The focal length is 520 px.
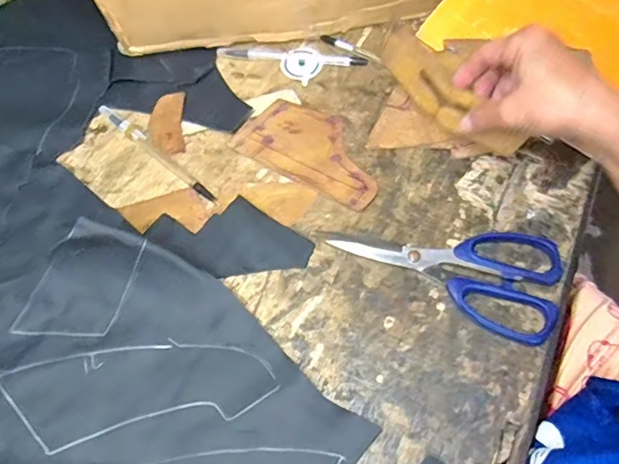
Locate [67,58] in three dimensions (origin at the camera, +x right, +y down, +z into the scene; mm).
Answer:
(-237, -171, 521)

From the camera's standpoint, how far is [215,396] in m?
0.37

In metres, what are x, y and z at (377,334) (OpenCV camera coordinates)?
(0.051, 0.076, 0.384)

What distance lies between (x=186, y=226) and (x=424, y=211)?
7.81 inches

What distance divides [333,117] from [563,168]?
206 mm

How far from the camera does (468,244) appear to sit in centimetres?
40.0

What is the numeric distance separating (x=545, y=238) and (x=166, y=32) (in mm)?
380

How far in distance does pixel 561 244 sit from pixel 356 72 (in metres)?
0.24

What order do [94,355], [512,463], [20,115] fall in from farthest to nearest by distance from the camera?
[20,115] > [94,355] > [512,463]

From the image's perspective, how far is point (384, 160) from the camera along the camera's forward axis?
1.477ft

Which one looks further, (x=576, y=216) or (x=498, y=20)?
(x=498, y=20)

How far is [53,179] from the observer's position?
18.50 inches

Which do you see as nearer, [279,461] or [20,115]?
[279,461]

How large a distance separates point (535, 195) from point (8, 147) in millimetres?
467

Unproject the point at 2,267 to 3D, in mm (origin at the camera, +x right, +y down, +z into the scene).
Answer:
(-243, 28, 425)

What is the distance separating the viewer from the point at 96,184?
0.47 metres

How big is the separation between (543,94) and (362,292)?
18.9 cm

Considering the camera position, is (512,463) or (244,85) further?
(244,85)

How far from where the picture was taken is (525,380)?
1.179 ft

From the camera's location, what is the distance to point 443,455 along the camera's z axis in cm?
34.2

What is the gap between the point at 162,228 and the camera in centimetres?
43.7

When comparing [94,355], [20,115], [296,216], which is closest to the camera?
[94,355]

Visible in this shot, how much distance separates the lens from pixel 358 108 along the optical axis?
0.48 meters
